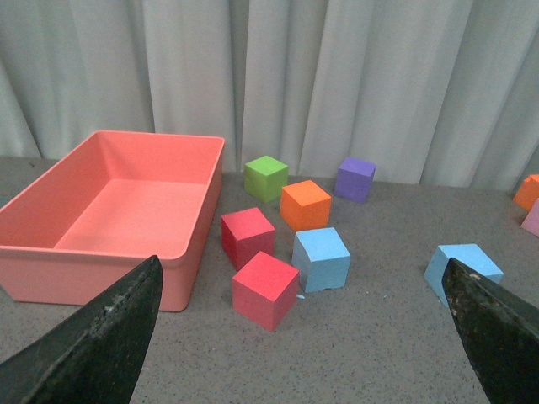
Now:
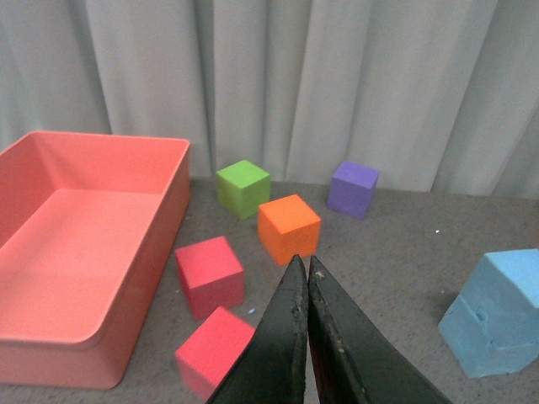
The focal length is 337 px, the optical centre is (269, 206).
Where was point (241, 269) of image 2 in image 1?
[273, 229]
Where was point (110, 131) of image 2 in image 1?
[156, 132]
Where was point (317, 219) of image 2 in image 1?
[329, 197]
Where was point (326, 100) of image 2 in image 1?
[333, 107]
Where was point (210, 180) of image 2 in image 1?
[236, 174]
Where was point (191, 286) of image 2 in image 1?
[237, 239]
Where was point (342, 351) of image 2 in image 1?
on the gripper
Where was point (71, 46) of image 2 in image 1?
[130, 64]
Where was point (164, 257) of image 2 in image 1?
[209, 226]
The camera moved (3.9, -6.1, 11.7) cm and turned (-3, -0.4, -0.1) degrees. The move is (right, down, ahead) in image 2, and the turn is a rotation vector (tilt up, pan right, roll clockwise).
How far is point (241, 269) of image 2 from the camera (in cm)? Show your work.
Match in image 1: (273, 229)
Lens distortion: small
Without the rotation = (273, 229) rotated by (3, 0.4, 0.1) degrees = (275, 211)
Parallax in y = 211 - 269 = -58 px
Pixels from centre = 211 - 206 = 5 px
Depth = (focal length * move down - pixels from centre * move ahead) / parallax = (337 * (-6.1) - 5 * 11.7) / (-58) = (-2055.7 - 58.5) / (-58) = -2114.2 / (-58) = 36.5 cm
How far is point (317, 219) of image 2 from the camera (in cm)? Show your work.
Match in image 1: (329, 197)
Lens distortion: small
Without the rotation = (329, 197) rotated by (3, 0.4, 0.1) degrees = (332, 179)
Parallax in y = 179 - 219 = -40 px
Pixels from centre = 179 - 206 = -27 px
Depth = (focal length * move down - pixels from centre * move ahead) / parallax = (337 * (-6.1) - (-27) * 11.7) / (-40) = (-2055.7 - (-315.9)) / (-40) = -1739.8 / (-40) = 43.5 cm
